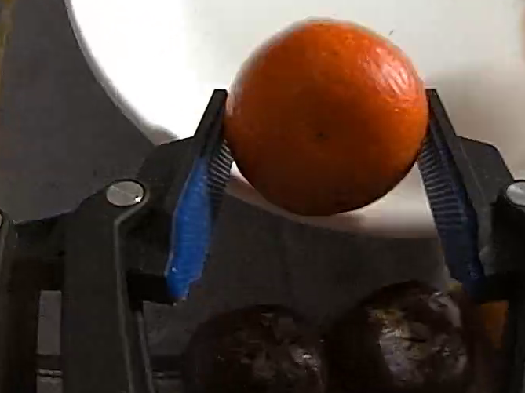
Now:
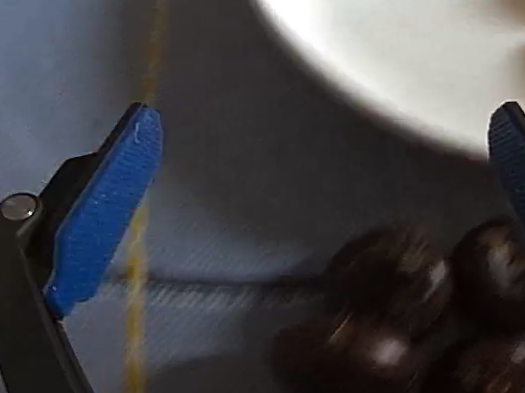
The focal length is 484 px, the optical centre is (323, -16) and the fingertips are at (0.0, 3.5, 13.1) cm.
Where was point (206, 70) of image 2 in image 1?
[48, 103]
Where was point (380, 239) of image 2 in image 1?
[237, 328]
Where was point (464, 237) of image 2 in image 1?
[349, 311]
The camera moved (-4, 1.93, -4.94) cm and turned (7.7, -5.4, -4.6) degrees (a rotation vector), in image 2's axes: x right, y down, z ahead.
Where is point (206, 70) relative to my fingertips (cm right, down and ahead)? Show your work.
Same point in image 1: (48, 103)
Lens distortion: too large to triangulate
Depth ≈ 20.9 cm
Right of the camera ≈ -5.2 cm
Down from the camera ≈ 3.9 cm
Offset = (right, down, depth) - fingertips = (-5.2, 3.9, 20.9) - (0.0, 3.5, 13.1) = (-5.2, 0.4, 7.8) cm
Between the fingers? no
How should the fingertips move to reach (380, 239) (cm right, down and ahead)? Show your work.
Same point in image 1: (237, 328)
Lens distortion: too large to triangulate
Depth ≈ 14.2 cm
Right of the camera ≈ 1.9 cm
Down from the camera ≈ 8.4 cm
Offset = (right, down, depth) - fingertips = (1.9, 8.4, 14.2) - (0.0, 3.5, 13.1) = (1.9, 4.9, 1.1) cm
Between the fingers? no
